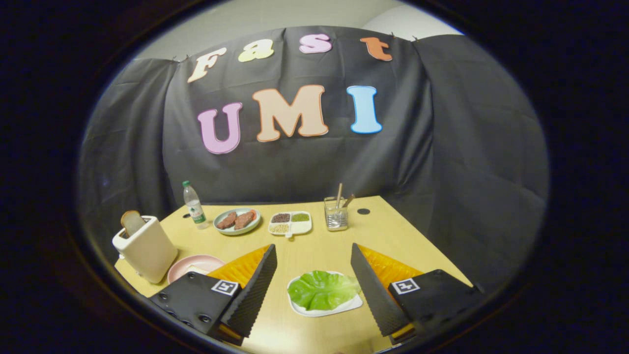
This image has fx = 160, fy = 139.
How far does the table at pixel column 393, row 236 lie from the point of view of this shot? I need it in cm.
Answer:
Roughly 49.4 cm from the viewpoint.
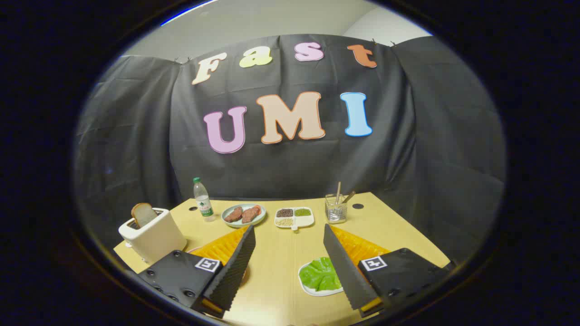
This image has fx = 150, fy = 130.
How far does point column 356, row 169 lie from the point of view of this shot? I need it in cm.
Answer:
Roughly 83.9 cm from the viewpoint.
